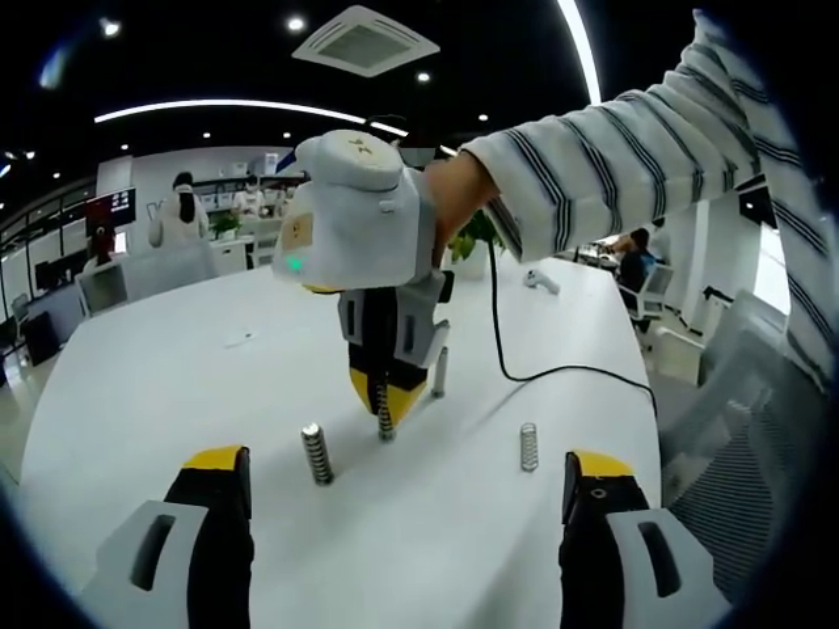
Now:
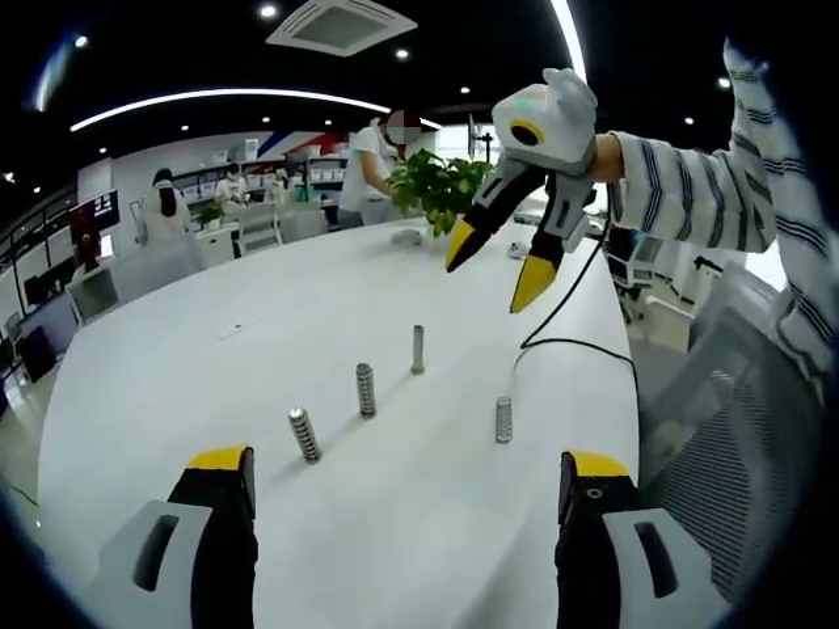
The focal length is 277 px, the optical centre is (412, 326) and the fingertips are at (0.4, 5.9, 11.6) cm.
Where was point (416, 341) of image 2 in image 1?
[440, 363]
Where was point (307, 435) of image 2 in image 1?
[320, 455]
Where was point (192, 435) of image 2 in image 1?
[191, 440]
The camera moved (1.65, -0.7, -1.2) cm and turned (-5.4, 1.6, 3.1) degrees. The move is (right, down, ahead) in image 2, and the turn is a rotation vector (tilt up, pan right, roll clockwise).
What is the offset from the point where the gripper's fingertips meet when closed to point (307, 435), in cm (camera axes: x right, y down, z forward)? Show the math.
Same point in image 1: (320, 455)
Lens distortion: too large to triangulate
Depth ≈ 19.1 cm
Right of the camera ≈ -8.1 cm
Down from the camera ≈ 8.4 cm
From the fingertips = (right, down, depth) − fingertips = (-8.1, 8.4, 19.1) − (0.4, 5.9, 11.6) = (-8.5, 2.5, 7.5) cm
Would the fingertips close on that exact spot? no
